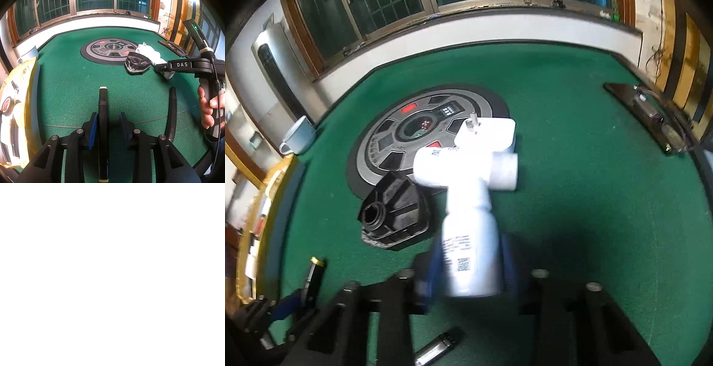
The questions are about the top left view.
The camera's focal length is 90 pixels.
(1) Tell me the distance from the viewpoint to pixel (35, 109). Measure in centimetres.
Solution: 11.7 centimetres
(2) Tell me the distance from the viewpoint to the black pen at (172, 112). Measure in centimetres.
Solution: 11.6 centimetres
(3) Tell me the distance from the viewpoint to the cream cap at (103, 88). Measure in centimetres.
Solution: 15.6 centimetres
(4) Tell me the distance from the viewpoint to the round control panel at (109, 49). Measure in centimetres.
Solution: 25.9 centimetres
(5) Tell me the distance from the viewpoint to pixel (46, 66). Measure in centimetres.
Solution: 21.5 centimetres
